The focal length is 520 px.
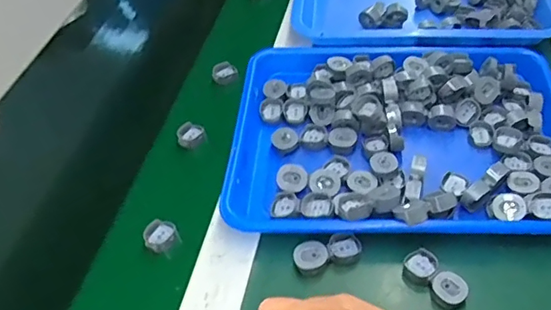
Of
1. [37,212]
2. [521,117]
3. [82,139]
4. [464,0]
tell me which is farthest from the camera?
[82,139]

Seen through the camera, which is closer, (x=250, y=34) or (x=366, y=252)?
(x=366, y=252)

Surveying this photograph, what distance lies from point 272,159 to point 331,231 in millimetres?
112

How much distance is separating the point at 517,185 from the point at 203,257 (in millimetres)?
289

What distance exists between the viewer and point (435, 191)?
17.99 inches

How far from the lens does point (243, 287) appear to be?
0.44m

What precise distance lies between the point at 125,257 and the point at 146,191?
72mm

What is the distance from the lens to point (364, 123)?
19.98 inches

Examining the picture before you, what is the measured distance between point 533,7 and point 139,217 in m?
0.52

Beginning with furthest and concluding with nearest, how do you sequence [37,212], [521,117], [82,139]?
1. [82,139]
2. [37,212]
3. [521,117]

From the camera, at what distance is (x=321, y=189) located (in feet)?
1.54

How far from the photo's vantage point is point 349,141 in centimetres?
50.5

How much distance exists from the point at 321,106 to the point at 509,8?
11.53 inches

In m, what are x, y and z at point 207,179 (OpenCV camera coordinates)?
(-0.067, 0.024, 0.537)

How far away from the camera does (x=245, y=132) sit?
524 millimetres

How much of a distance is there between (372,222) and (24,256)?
2.241 feet

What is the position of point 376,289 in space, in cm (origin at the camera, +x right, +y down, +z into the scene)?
(8.5, 11.4, 43.2)

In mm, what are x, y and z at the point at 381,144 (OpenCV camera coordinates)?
(104, -10, 503)

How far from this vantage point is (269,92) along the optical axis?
57.2cm

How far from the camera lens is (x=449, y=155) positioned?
493 millimetres

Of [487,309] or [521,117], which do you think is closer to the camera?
[487,309]

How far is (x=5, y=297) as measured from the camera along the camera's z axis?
867 mm

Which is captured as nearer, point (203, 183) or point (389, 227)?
point (389, 227)
